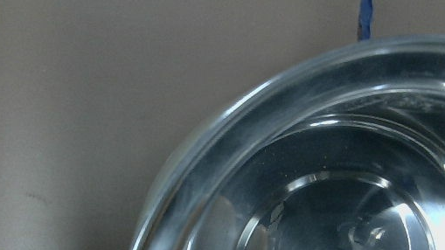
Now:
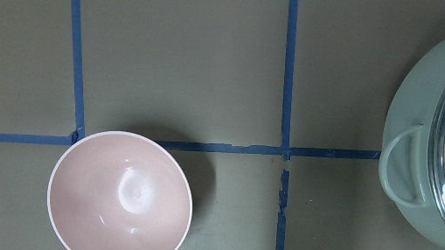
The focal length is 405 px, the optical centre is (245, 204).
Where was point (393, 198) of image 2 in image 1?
out of view
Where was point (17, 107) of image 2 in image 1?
out of view
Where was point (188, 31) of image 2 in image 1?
out of view
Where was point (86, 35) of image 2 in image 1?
out of view
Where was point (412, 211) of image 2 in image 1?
out of view
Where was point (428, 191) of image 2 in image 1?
out of view
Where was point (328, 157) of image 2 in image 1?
out of view
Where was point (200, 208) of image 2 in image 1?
out of view
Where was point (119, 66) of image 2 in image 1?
out of view
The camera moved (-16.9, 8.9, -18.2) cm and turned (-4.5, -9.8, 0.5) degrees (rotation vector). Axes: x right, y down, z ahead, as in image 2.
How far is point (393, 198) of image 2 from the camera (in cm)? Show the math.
Same point in image 1: out of view, so can't triangulate
Estimated depth ≈ 35.4 cm
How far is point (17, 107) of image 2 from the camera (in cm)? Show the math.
Same point in image 1: out of view, so can't triangulate
Estimated depth ≈ 46.4 cm
